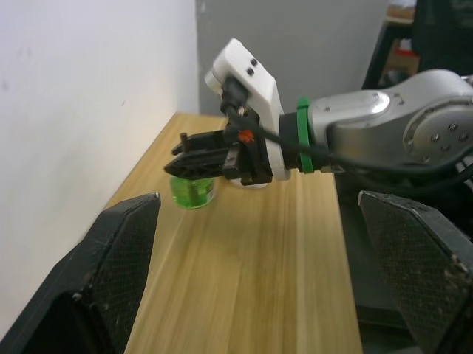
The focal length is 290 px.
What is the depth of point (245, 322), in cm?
25.9
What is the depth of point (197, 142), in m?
0.29
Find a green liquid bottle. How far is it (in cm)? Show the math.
Location: (191, 195)
Edges: (172, 192), (214, 194)
Apparent size = √((214 − 172)² + (194 − 192)²) = 42 px
Real size ≈ 5.3 cm
Distance from the camera = focal length × real size / apparent size = 290 × 5.3 / 42 = 36.6 cm
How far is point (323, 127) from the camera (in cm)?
23.5
